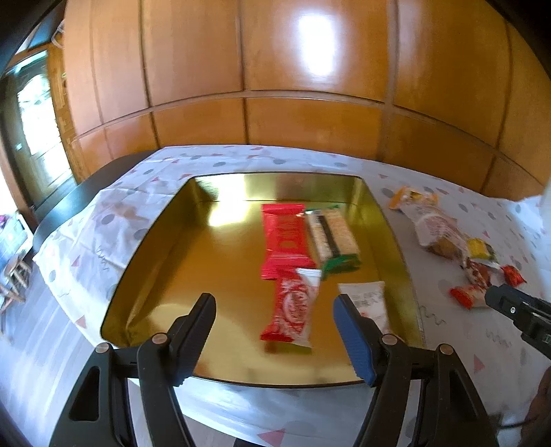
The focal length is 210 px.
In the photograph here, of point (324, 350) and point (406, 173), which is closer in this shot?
point (324, 350)

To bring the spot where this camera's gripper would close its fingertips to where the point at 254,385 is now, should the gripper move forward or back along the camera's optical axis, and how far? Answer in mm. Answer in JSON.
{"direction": "back", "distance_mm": 21}

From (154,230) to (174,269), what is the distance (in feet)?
0.18

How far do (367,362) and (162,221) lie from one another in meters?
0.27

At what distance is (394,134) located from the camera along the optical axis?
43.8 centimetres

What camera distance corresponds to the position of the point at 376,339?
0.07 meters

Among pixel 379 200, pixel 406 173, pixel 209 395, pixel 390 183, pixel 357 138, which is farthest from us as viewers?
pixel 357 138

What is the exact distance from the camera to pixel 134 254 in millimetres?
197

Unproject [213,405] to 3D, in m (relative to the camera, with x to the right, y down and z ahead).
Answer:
(-0.053, 0.146, 0.137)

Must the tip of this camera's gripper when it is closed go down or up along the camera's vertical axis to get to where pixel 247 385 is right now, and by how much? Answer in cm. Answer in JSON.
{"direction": "down", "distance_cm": 5.7}

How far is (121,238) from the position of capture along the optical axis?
28.0 cm

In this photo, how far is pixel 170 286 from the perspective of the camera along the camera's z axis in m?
0.23

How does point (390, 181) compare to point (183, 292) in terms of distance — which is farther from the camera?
point (390, 181)

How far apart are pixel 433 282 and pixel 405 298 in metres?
0.11

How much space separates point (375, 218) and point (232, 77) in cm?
52.7

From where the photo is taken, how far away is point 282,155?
47.8cm

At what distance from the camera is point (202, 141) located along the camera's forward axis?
61.7 cm

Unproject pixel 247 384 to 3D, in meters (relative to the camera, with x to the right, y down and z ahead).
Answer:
(-0.016, 0.091, 0.110)

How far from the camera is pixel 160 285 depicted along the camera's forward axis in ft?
0.74

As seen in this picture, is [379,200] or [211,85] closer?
[379,200]

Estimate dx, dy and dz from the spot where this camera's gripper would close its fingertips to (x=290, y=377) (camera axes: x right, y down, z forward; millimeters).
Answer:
(15, 85, 24)

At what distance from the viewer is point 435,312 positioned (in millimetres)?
182

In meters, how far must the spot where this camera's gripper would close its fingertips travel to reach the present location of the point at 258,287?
0.10

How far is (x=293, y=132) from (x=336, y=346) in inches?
20.72

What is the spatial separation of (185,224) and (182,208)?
2.5 cm

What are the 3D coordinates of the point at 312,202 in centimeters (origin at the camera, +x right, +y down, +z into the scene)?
(6.2, -5.9, 33.0)

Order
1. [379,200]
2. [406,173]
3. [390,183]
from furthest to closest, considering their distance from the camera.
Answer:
1. [406,173]
2. [390,183]
3. [379,200]
